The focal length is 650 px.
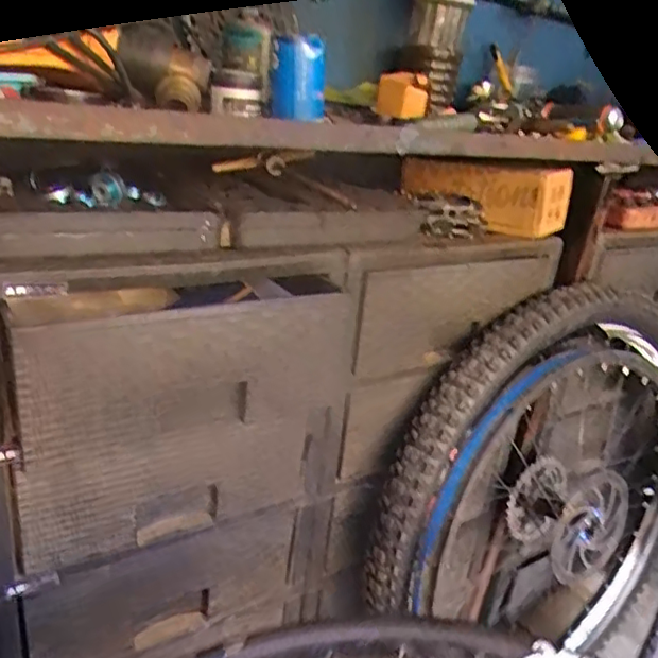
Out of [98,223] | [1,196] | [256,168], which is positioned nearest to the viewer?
[98,223]

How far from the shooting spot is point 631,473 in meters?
1.13

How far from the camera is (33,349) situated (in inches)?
19.19

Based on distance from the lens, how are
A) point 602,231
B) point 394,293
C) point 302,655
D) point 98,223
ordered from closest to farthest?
1. point 302,655
2. point 98,223
3. point 394,293
4. point 602,231

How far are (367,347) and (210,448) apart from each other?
21.4 centimetres

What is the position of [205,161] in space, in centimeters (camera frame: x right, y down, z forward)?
(-15.1, -20.4, 78.8)

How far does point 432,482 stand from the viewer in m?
0.79

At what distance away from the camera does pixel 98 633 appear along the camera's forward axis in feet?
2.33

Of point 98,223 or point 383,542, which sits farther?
point 383,542

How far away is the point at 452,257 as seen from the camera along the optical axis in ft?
2.55

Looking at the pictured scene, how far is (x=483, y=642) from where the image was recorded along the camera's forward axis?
0.47m

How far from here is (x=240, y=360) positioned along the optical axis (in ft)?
1.95

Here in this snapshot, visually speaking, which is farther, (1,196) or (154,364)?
(1,196)

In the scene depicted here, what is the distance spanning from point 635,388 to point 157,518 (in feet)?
2.56

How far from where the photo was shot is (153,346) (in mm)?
540

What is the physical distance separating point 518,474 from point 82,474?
663mm

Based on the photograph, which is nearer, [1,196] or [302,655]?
[302,655]

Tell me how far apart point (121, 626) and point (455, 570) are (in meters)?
0.56

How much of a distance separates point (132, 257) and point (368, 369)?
1.057 feet

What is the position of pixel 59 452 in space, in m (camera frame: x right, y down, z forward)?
(-0.223, 0.102, 0.535)

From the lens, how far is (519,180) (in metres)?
0.83

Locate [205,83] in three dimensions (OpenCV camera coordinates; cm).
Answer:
(-12.4, -24.6, 64.7)

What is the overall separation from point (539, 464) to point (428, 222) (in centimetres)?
46.6
